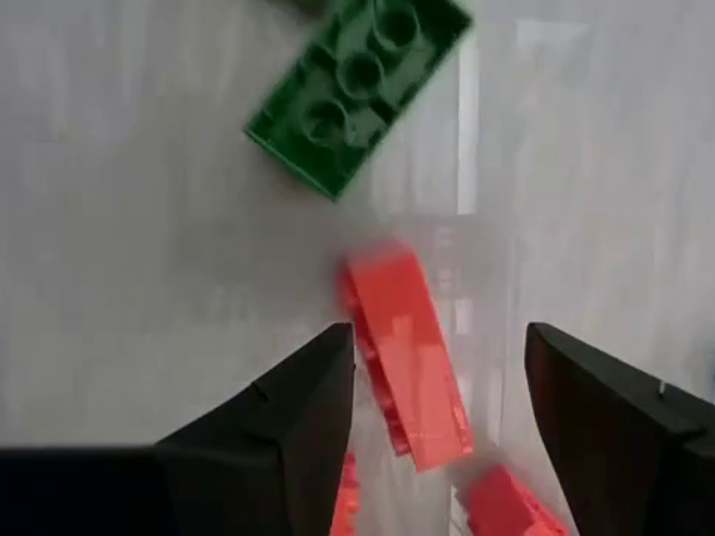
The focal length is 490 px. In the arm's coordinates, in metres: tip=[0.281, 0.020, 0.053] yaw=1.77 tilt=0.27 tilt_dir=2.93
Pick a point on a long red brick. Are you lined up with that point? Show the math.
Long red brick: at (405, 353)
Where the gripper would land: (416, 320)
Gap right in the picture ≈ -0.003 m
Gap up in the picture ≈ -0.010 m
Picture right, in the arm's axes = (cos(yaw), sin(yaw)) = (cos(1.77), sin(1.77)) = (-0.198, 0.980)
Picture up, in the arm's axes = (-sin(yaw), cos(yaw)) = (-0.980, -0.198)
Move = gap right × picture right + gap up × picture up = -0.003 × (-0.198, 0.980) + (-0.010) × (-0.980, -0.198) = (0.010, -0.001) m
Target = tip + move = (0.281, 0.020) + (0.010, -0.001) = (0.291, 0.019) m
Distance to move = √(0.010² + (-0.001)²) = 0.010 m
Lined up (within 0.02 m)? 0.010 < 0.02, so yes
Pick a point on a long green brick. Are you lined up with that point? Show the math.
Long green brick: at (358, 87)
Where the gripper would land: (416, 320)
Gap right in the picture ≈ -0.016 m
Gap up in the picture ≈ 0.067 m
Picture right, in the arm's axes = (cos(yaw), sin(yaw)) = (cos(1.77), sin(1.77)) = (-0.198, 0.980)
Picture up, in the arm's axes = (-sin(yaw), cos(yaw)) = (-0.980, -0.198)
Move = gap right × picture right + gap up × picture up = -0.016 × (-0.198, 0.980) + 0.067 × (-0.980, -0.198) = (-0.062, -0.029) m
Target = tip + move = (0.281, 0.020) + (-0.062, -0.029) = (0.219, -0.009) m
Distance to move = √((-0.062)² + (-0.029)²) = 0.068 m
Lined up (within 0.02 m)? 0.068 ≥ 0.02, so no
